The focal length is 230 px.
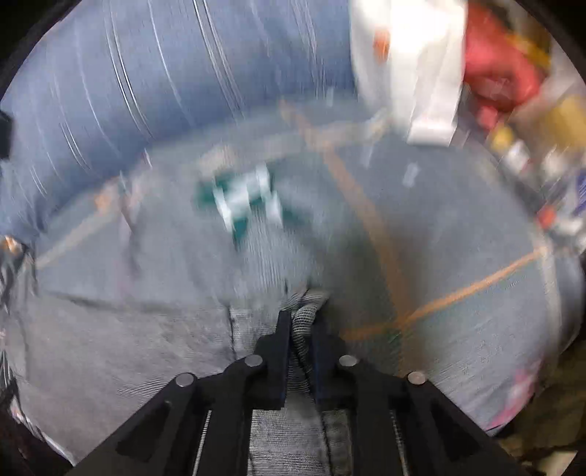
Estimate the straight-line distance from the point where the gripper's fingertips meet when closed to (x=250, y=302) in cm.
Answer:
4.3

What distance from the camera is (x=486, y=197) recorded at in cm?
18.5

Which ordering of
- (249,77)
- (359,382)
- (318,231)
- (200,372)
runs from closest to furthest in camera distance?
(359,382), (200,372), (318,231), (249,77)

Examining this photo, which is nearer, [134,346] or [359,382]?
[359,382]

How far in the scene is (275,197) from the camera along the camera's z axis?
0.200 metres

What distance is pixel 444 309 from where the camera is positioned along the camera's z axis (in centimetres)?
14.6

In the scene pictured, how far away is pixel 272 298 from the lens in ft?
0.511

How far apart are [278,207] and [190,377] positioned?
15.4cm

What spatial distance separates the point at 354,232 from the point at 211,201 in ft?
0.444

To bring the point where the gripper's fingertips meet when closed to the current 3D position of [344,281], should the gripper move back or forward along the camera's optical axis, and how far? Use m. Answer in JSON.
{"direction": "forward", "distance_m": 0.031}

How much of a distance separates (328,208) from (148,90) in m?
0.329

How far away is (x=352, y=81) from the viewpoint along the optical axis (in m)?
0.273

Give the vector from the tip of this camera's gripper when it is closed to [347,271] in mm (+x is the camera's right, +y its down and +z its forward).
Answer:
(35, -25, 34)

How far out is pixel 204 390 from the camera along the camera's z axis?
0.222 ft

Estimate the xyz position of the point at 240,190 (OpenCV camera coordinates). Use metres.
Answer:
(-0.054, -0.061, 0.207)

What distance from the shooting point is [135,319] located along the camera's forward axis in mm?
161

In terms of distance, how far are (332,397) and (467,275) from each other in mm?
163

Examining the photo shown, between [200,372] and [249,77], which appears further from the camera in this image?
[249,77]

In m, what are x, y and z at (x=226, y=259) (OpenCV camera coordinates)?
(-0.056, 0.004, 0.174)

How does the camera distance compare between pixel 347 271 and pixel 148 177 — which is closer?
pixel 347 271

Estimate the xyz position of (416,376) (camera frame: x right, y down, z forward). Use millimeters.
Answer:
(44, 45, 67)

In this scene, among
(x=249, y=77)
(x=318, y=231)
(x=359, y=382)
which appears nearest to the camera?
(x=359, y=382)

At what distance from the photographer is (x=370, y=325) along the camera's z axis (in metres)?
0.146

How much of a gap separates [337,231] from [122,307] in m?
0.213

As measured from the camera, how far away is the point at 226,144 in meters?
0.258

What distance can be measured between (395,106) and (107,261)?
1.202 ft

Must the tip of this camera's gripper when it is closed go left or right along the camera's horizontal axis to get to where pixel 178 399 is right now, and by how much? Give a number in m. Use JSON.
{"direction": "left", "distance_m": 0.040}
